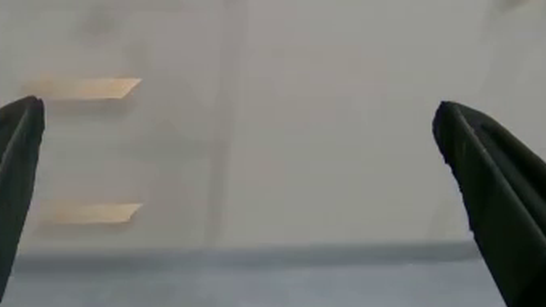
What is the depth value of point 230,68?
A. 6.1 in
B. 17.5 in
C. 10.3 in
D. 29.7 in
D.
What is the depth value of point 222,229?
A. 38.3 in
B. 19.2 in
A.
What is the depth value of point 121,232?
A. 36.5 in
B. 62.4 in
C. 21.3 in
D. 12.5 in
A.
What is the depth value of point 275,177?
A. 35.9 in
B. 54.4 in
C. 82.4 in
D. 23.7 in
A.
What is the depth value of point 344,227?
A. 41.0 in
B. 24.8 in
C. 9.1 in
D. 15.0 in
A.
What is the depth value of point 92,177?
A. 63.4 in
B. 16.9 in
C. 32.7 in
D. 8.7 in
C.
